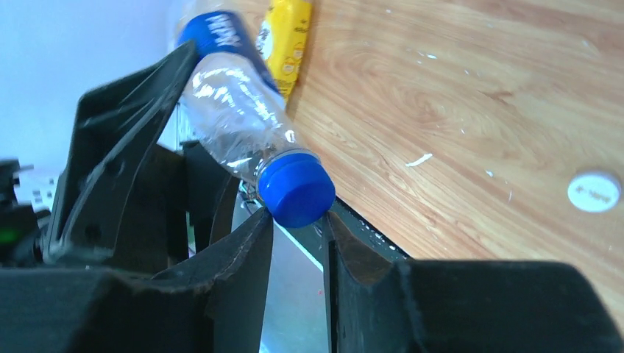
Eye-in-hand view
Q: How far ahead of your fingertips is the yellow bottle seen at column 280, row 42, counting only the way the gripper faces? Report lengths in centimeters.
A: ~29.7 cm
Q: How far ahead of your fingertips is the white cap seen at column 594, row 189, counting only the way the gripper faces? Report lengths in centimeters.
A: ~6.0 cm
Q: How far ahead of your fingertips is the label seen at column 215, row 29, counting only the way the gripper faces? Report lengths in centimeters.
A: ~9.0 cm
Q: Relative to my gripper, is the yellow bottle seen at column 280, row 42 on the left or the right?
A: left
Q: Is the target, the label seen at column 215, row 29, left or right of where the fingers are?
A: left
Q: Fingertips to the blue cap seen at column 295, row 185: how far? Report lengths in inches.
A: ~1.2 in
